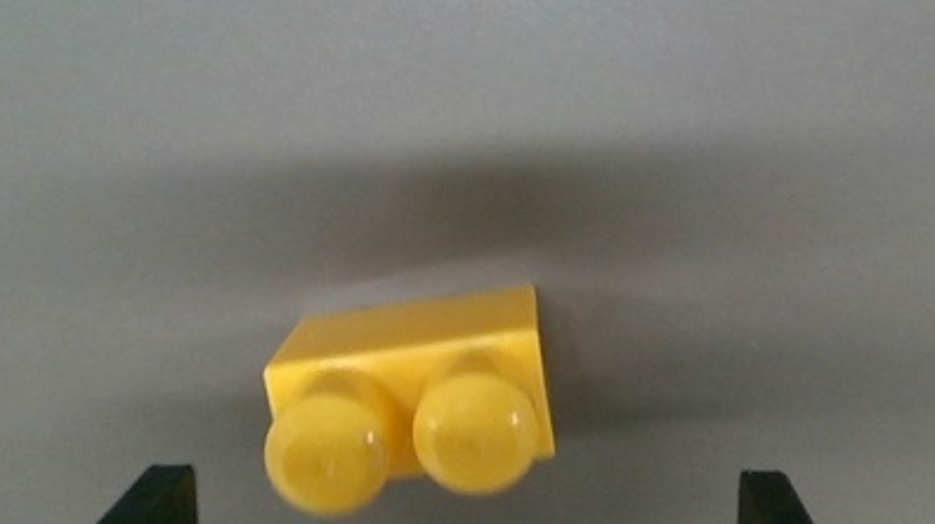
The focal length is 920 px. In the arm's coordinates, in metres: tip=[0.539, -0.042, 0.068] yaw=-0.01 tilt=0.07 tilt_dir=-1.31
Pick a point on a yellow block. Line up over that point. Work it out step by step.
Yellow block: pixel (409, 404)
Going straight down, the gripper lands at: (478, 415)
Error right in the image ≈ -0.016 m
Error up in the image ≈ -0.004 m
Image right, in the arm's axes = (cos(yaw), sin(yaw)) = (cos(-0.01), sin(-0.01)) = (1.000, -0.010)
Image up, in the arm's axes = (-sin(yaw), cos(yaw)) = (0.010, 1.000)
Move = error right × image right + error up × image up = -0.016 × (1.000, -0.010) + (-0.004) × (0.010, 1.000) = (-0.016, -0.004) m
New position = tip + move = (0.539, -0.042) + (-0.016, -0.004) = (0.523, -0.046) m
Length of the move = √((-0.016)² + (-0.004)²) = 0.016 m
Lined up already (within 0.02 m)? 0.016 < 0.02, so yes
